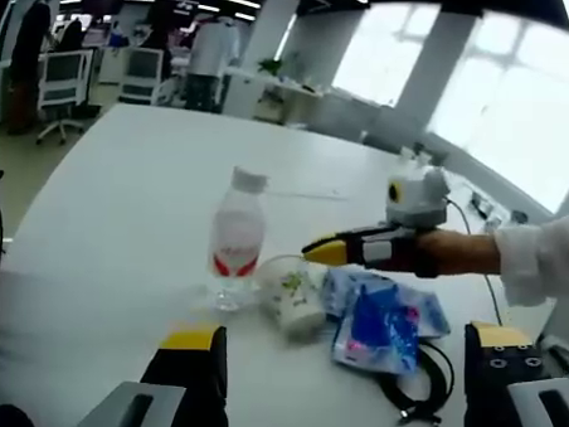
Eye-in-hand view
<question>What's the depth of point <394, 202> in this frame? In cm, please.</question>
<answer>31.9 cm.</answer>
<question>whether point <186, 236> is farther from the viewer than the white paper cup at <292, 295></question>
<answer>Yes.</answer>
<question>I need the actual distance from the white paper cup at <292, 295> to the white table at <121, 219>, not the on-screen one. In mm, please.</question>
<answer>302 mm.</answer>
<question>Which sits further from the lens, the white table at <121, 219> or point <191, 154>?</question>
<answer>Point <191, 154>.</answer>
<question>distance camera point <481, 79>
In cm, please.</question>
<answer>203.4 cm.</answer>
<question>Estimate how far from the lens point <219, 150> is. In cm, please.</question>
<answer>72.4 cm.</answer>
